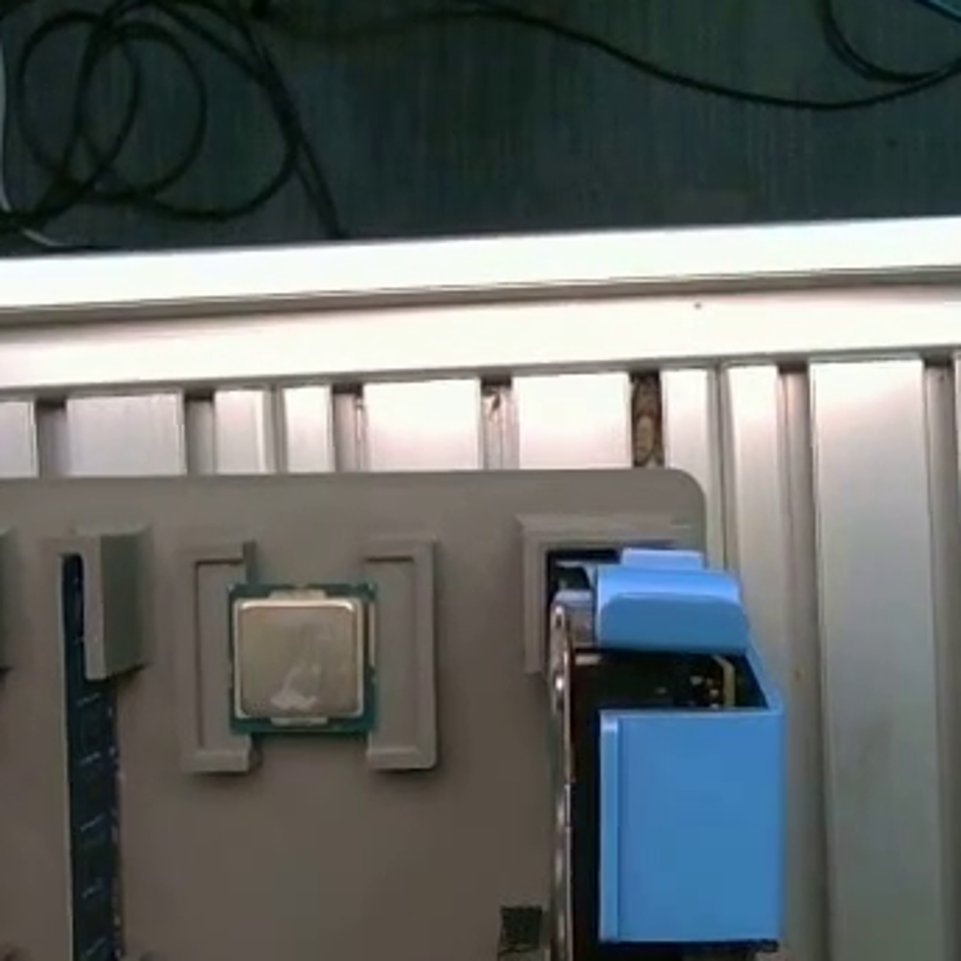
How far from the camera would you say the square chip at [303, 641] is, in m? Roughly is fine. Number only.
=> 0.28
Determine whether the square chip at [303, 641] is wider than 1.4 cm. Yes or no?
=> Yes
